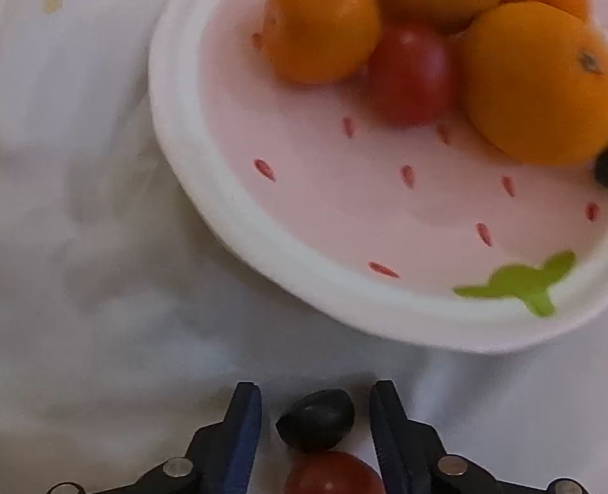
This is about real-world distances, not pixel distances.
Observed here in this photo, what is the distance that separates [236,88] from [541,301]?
123 mm

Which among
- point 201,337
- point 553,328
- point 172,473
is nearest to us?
point 172,473

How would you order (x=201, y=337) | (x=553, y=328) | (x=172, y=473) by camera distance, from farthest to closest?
(x=201, y=337) > (x=553, y=328) > (x=172, y=473)

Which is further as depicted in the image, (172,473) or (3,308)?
(3,308)

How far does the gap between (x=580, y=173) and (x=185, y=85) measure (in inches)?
5.82

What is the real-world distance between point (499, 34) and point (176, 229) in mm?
122

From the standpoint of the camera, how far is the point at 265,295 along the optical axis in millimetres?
120

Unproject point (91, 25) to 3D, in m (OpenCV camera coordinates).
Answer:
(-0.089, -0.097, 0.129)

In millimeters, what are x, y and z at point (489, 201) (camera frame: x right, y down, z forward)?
(67, -18, 132)

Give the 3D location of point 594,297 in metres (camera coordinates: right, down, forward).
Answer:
(0.093, 0.013, 0.100)

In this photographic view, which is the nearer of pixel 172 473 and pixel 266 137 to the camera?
pixel 172 473

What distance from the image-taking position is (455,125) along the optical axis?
13.6cm

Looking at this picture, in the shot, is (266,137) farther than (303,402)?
Yes

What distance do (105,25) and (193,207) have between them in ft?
0.310

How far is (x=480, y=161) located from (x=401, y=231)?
4.5 cm

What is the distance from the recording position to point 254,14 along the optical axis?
0.445 feet

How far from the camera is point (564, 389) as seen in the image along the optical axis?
108 mm

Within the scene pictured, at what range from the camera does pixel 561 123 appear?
98 mm

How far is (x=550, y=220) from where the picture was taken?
0.413 feet

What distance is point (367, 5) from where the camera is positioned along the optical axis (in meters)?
0.106

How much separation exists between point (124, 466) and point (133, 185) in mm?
95

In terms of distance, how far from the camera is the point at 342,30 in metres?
0.107

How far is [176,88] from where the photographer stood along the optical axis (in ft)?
0.364
